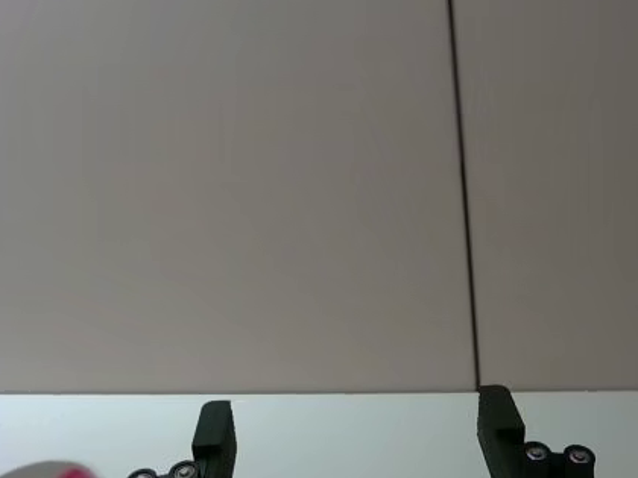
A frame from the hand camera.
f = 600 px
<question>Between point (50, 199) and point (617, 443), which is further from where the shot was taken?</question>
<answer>point (50, 199)</answer>
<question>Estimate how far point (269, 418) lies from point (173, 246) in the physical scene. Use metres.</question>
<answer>0.181 meters</answer>
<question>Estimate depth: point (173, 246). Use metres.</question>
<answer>0.547 meters</answer>
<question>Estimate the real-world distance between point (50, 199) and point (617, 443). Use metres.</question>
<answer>0.526 meters</answer>
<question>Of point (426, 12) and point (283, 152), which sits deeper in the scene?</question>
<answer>point (283, 152)</answer>
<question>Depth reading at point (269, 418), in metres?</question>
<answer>0.556 meters</answer>
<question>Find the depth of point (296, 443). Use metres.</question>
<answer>0.518 meters</answer>
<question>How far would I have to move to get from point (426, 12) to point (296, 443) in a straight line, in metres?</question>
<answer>0.363 meters</answer>
